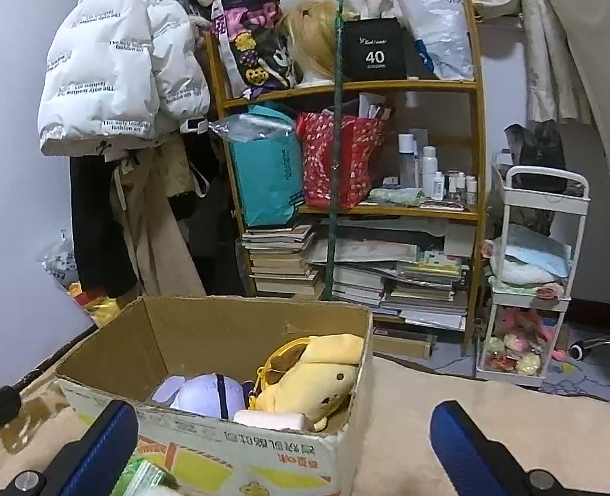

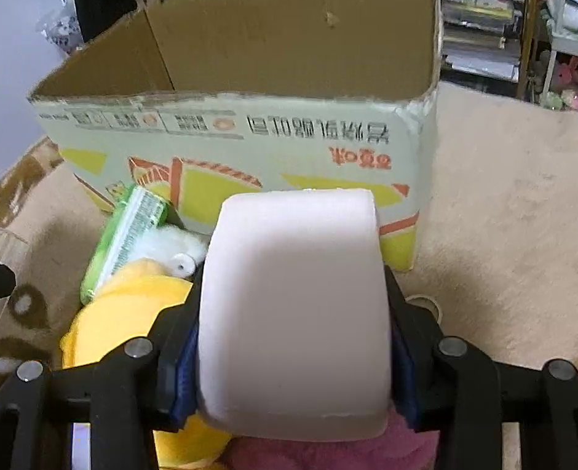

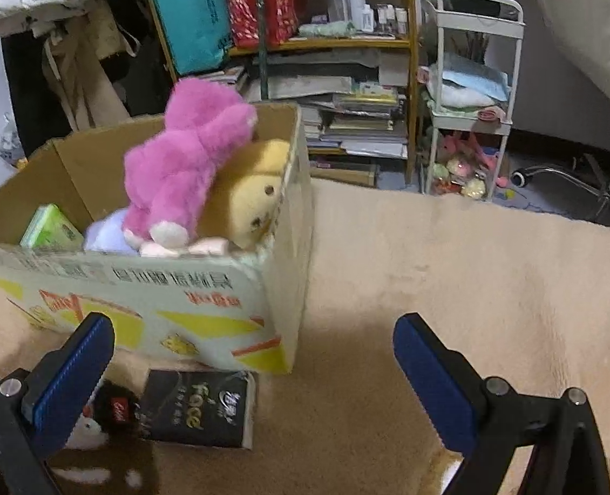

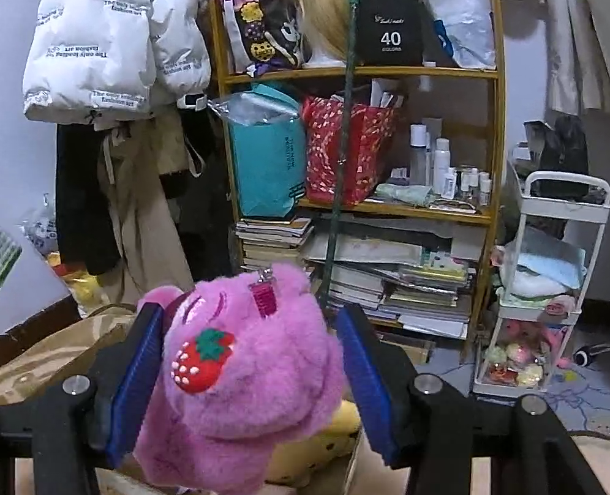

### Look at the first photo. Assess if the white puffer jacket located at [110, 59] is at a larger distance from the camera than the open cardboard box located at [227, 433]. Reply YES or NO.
YES.

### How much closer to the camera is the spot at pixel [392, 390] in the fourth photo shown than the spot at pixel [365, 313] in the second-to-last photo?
5.9 in.

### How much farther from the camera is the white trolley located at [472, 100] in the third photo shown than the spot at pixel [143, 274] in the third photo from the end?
17.3 in.

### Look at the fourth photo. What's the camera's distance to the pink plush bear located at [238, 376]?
Roughly 3.6 in.

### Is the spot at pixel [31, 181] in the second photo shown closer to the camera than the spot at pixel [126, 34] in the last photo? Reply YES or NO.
YES.

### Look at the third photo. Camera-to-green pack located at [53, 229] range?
Roughly 8.9 in.

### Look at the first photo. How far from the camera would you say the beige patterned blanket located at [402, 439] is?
Roughly 11.2 in.

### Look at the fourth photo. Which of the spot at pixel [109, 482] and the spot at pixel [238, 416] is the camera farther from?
The spot at pixel [109, 482].

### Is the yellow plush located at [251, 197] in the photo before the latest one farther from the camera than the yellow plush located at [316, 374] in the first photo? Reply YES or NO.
NO.

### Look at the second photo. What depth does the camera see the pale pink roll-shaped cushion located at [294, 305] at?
Roughly 3.6 in.

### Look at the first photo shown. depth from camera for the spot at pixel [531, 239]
Roughly 30.7 in.

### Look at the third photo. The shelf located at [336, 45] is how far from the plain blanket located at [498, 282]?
Roughly 28.0 in.

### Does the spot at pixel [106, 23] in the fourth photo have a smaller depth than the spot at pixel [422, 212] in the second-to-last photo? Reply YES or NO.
NO.

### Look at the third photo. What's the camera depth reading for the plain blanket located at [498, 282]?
Roughly 9.0 in.

